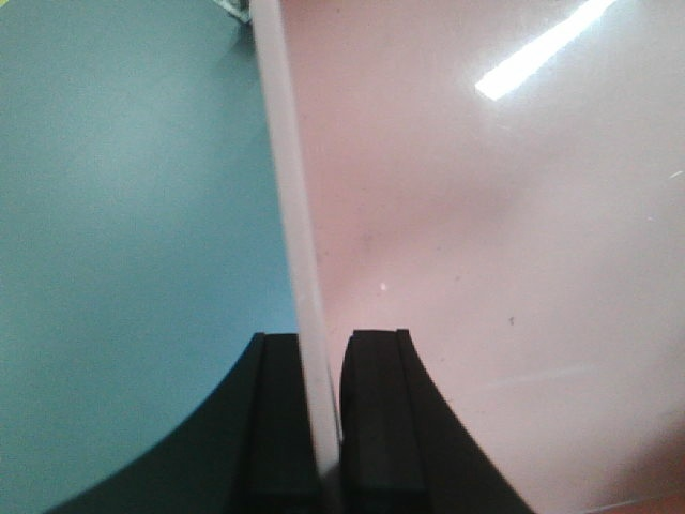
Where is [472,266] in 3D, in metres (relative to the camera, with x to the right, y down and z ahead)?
(0.061, 0.014, 0.229)

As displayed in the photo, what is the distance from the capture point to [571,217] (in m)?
0.22

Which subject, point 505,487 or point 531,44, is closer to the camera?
point 505,487

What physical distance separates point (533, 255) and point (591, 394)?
63 mm

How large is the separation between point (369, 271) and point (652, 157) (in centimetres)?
12.5

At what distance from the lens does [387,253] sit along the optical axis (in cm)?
24.3

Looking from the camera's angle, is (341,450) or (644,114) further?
(644,114)

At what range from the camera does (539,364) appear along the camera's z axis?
22.2 cm

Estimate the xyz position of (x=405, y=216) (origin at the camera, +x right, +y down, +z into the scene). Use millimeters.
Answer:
(34, -7, 240)

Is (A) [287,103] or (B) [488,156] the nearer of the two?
(A) [287,103]

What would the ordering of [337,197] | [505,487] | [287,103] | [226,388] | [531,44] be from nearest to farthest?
1. [505,487]
2. [226,388]
3. [287,103]
4. [531,44]
5. [337,197]

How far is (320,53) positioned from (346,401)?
188 millimetres

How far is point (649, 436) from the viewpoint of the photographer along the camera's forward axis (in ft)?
0.74

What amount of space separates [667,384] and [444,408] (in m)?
0.19

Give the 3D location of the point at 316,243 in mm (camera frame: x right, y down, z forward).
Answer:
(-7, 5, 257)

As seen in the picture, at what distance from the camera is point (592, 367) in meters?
0.22

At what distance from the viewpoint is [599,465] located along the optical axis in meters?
0.23

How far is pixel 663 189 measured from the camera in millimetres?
218

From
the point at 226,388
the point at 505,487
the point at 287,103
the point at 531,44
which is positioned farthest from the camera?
the point at 531,44

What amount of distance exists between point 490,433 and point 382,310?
0.07m

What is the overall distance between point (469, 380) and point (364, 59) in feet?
0.48

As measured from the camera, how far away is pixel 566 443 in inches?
8.89

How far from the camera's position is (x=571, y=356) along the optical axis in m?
0.22
